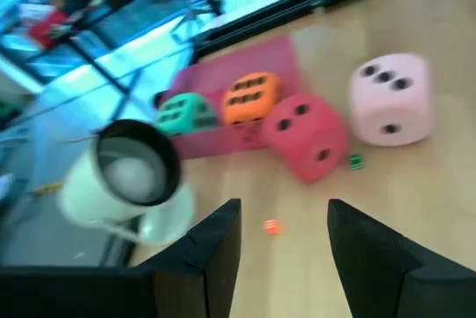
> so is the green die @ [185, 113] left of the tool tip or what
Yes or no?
yes
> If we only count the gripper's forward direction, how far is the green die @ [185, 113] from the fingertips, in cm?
roughly 35.8 cm
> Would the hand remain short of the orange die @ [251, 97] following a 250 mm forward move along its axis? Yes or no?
yes
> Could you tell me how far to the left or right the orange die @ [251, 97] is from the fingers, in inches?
0.7 in to the left
